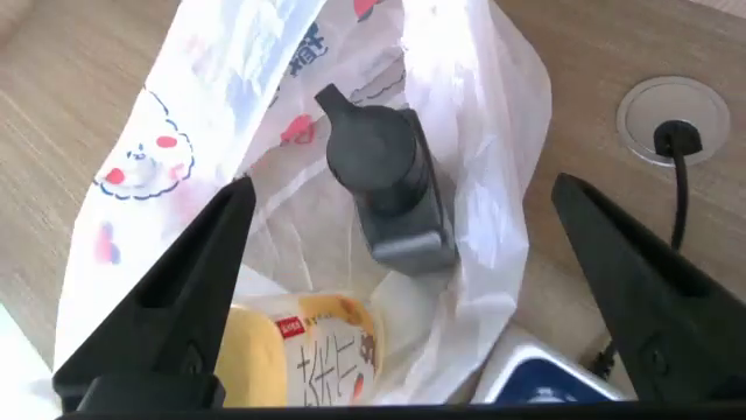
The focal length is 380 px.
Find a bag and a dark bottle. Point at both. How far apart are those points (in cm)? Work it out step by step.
Bag: pixel (226, 123), depth ≈ 22.0 cm
Dark bottle: pixel (379, 159), depth ≈ 13.0 cm
Difference in the image plane ≈ 9.2 cm
Depth difference = 22.0 − 13.0 = 9.0 cm
Distance = √(difference in the image plane² + depth difference²) = √(9.2² + 9.0²) = 12.9 cm
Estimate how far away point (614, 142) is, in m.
0.233
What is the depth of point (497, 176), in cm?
18.3
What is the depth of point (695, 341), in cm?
6.6
